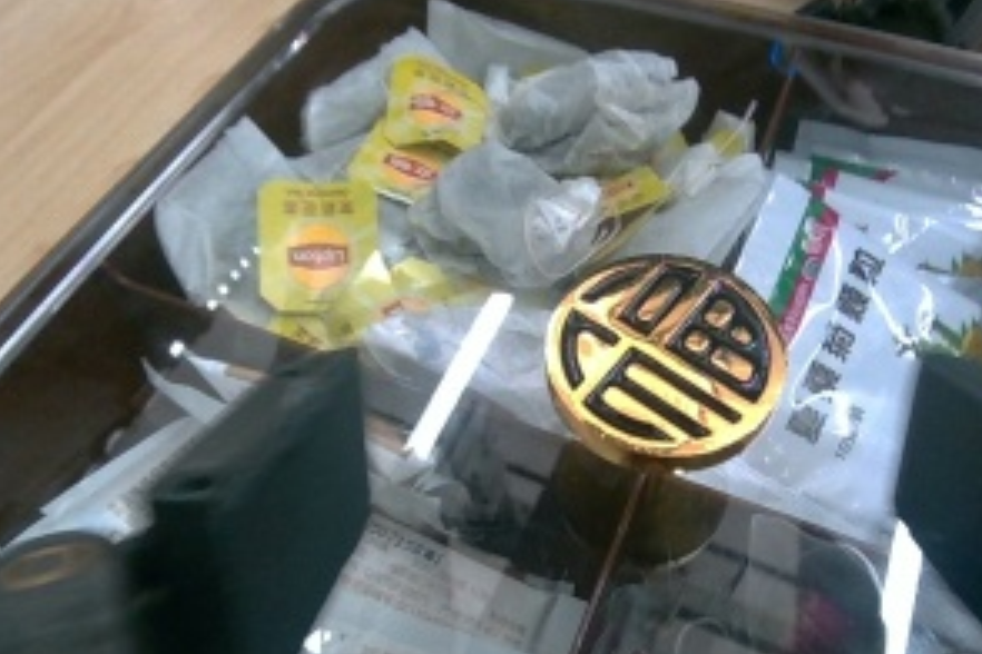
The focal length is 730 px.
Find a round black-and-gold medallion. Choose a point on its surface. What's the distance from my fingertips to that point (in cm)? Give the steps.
Where the fingertips would meet: pixel (629, 419), depth ≈ 11.4 cm
Round black-and-gold medallion: pixel (663, 332), depth ≈ 9.9 cm
Ahead = object depth - fingertip depth = 9.9 - 11.4 = -1.5 cm
Right of the fingertips ≈ 0.3 cm
Down from the fingertips ≈ -1.3 cm
Straight-line distance = sqrt(ahead^2 + right^2 + down^2) = sqrt((-1.5)^2 + 0.3^2 + (-1.3)^2) = 2.0 cm
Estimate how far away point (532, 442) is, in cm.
13.6
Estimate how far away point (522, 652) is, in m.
0.140
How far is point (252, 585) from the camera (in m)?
0.071
